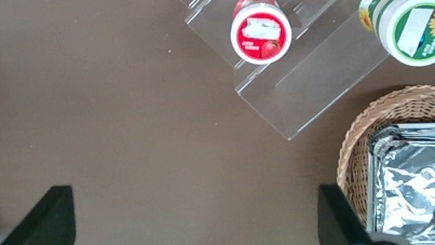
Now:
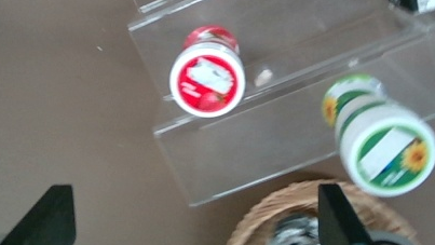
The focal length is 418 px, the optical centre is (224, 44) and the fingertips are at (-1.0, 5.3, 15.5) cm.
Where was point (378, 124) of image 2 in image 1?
[399, 11]
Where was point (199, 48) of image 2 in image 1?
[244, 11]
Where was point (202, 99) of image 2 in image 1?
[262, 50]
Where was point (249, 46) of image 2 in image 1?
out of view
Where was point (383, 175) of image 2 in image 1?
[421, 48]
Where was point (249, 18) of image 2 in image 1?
out of view
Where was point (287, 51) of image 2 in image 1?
out of view
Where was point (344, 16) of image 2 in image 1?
out of view
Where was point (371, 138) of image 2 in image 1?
[399, 23]
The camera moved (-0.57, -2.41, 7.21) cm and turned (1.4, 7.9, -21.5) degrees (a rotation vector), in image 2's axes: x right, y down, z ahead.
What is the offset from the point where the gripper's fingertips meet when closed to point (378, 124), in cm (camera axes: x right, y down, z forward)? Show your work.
Same point in image 1: (399, 11)
Lens distortion: small
Corrected for the turn = (399, 11) rotated by (-1.4, -7.9, 21.5) degrees = (334, 75)
Parallax in y = 75 - 124 = -49 px
Pixels from centre = 75 - 44 = 31 px
Depth = (focal length * move down - pixels from centre * move ahead) / parallax = (418 * (-2.41) - 31 * 7.21) / (-49) = (-1007.38 - 223.51) / (-49) = -1230.89 / (-49) = 25.1 cm
Right of the camera = (x - centre x) * depth / focal length = (378 - 224) * 25.1 / 418 = 9.2 cm
Down from the camera = (y - centre y) * depth / focal length = (124 - 44) * 25.1 / 418 = 4.8 cm
Offset = (right, down, depth) - fingertips = (9.2, 4.8, 25.1) - (-1.0, 5.3, 15.5) = (10.2, -0.5, 9.6) cm
Between the fingers? no
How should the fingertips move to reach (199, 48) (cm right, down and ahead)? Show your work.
Same point in image 1: (244, 11)
Lens distortion: small
Corrected for the turn = (244, 11) rotated by (-1.4, -7.9, 21.5) degrees = (196, 20)
Parallax in y = 20 - 48 = -28 px
Pixels from centre = 20 - 44 = -24 px
Depth = (focal length * move down - pixels from centre * move ahead) / parallax = (418 * (-2.41) - (-24) * 7.21) / (-28) = (-1007.38 - (-173.04)) / (-28) = -834.34 / (-28) = 29.8 cm
Right of the camera = (x - centre x) * depth / focal length = (199 - 224) * 29.8 / 418 = -1.8 cm
Down from the camera = (y - centre y) * depth / focal length = (48 - 44) * 29.8 / 418 = 0.3 cm
Offset = (right, down, depth) - fingertips = (-1.8, 0.3, 29.8) - (-1.0, 5.3, 15.5) = (-0.8, -5.0, 14.3) cm
Between the fingers? no
